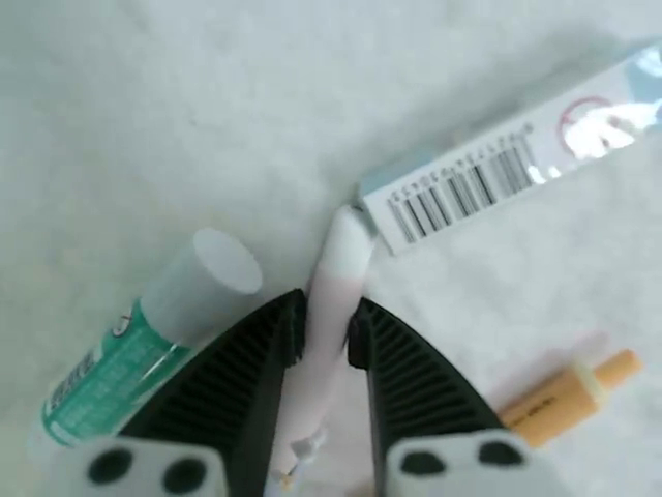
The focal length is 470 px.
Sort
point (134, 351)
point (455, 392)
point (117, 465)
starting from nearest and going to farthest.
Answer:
1. point (117, 465)
2. point (455, 392)
3. point (134, 351)

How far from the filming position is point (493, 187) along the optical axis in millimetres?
109

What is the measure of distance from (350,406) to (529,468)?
0.263 ft

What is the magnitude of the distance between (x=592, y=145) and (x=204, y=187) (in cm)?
9.4

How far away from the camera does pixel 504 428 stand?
9.0cm

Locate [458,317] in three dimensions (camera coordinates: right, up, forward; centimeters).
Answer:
(3.3, -1.9, 13.1)

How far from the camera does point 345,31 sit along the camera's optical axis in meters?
0.107

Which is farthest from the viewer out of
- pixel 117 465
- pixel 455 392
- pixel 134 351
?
pixel 134 351

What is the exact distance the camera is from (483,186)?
0.359 ft

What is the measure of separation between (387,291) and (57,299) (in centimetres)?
10.0

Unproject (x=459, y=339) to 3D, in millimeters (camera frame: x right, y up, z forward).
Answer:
(34, -26, 133)

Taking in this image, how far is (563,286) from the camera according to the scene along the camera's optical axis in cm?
12.4

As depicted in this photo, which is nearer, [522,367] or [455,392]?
[455,392]

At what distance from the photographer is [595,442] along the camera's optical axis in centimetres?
14.6

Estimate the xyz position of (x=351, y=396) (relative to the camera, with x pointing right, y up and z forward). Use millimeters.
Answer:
(3, -47, 150)

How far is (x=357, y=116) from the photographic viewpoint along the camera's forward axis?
11.4 cm

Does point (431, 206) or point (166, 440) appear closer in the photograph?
point (166, 440)

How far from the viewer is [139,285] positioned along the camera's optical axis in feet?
0.453

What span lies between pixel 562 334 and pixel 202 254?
0.100 meters

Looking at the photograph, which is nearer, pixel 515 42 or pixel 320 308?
pixel 515 42

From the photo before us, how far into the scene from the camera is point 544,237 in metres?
0.120

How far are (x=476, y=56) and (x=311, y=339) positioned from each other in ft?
0.276
